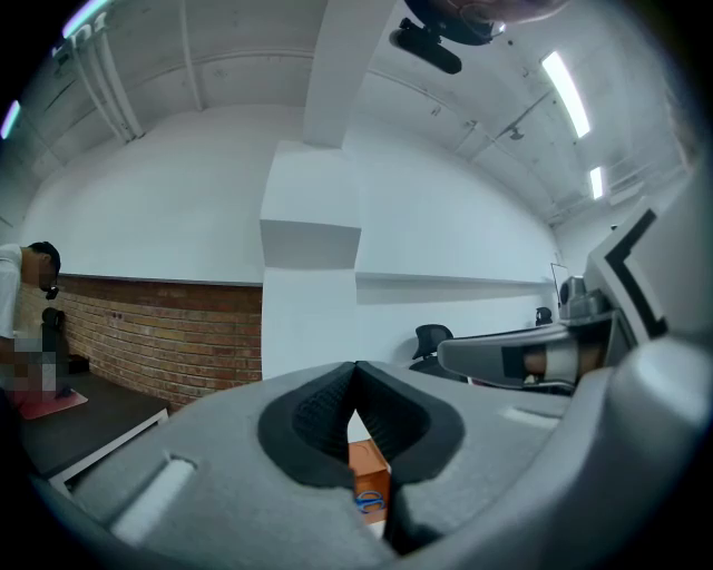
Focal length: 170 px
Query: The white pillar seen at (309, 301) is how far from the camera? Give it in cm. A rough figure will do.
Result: Roughly 71 centimeters
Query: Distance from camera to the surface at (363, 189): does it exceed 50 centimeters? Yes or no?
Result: Yes
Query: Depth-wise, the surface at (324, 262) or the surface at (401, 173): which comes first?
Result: The surface at (324, 262)
